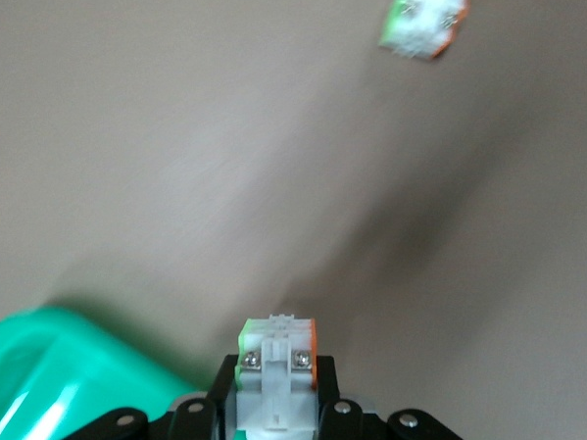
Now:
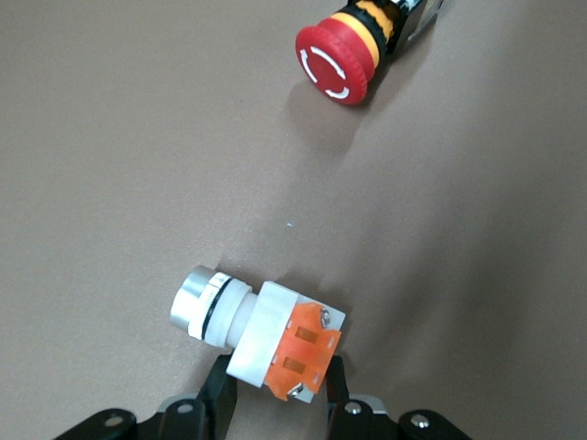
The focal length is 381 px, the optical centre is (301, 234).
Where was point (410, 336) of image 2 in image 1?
[470, 42]
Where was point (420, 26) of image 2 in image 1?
out of view
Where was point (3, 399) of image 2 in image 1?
[136, 35]
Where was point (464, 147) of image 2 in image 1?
out of view
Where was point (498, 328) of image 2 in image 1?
[540, 49]
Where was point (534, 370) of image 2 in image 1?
[557, 87]
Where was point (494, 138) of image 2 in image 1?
out of view
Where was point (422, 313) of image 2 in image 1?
[485, 24]
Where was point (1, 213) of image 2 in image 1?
out of view
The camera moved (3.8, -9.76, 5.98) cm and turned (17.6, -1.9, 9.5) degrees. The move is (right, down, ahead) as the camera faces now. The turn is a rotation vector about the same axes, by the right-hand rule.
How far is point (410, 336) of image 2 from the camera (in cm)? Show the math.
Match in image 1: (470, 42)
Lens distortion: small
Without the rotation = (470, 42) rotated by (-17.6, 1.9, -9.5) degrees = (445, 148)
Parallax in y = 148 - 336 = -188 px
Pixels from centre = 148 - 234 = -86 px
Depth = (focal length * move down - pixels from centre * move ahead) / parallax = (381 * (-9.76) - (-86) * 5.98) / (-188) = (-3718.56 - (-514.28)) / (-188) = -3204.28 / (-188) = 17.0 cm
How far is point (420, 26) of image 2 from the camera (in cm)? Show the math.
Match in image 1: out of view, so can't triangulate
Depth by eye: about 18.2 cm
